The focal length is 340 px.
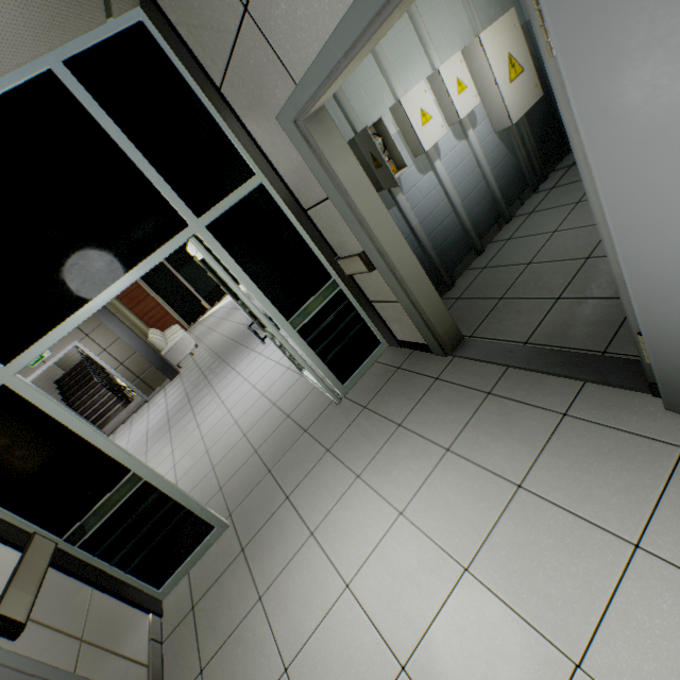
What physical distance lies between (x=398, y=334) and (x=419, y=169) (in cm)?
168

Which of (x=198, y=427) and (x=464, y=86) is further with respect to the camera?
(x=198, y=427)

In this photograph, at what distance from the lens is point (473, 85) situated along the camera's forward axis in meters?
3.45

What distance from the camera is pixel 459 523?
6.03 ft

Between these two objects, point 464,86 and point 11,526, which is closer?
point 11,526

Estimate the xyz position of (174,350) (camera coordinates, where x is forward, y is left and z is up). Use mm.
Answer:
(9312, 4525, -276)

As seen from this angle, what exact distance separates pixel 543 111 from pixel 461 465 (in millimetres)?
4601

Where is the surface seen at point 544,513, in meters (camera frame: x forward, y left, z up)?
(1.63, -0.98, -0.83)

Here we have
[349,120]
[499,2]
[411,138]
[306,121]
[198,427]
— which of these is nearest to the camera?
[306,121]

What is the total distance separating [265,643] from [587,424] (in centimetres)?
222

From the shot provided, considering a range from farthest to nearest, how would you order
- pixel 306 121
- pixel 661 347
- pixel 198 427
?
pixel 198 427
pixel 306 121
pixel 661 347

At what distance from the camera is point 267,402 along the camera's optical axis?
444 centimetres

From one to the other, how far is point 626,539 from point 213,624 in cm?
251

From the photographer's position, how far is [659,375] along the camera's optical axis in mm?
1507

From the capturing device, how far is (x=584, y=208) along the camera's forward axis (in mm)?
3346

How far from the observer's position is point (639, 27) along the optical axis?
81 cm

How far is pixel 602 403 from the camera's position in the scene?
1.85 metres

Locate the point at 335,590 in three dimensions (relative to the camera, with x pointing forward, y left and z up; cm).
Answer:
(198, 3, -146)

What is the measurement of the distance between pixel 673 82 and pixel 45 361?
33.5 feet

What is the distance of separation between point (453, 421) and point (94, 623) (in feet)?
8.85

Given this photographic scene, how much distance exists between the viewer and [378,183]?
3.09m

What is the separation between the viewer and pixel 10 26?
1811 mm

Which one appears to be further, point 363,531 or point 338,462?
point 338,462
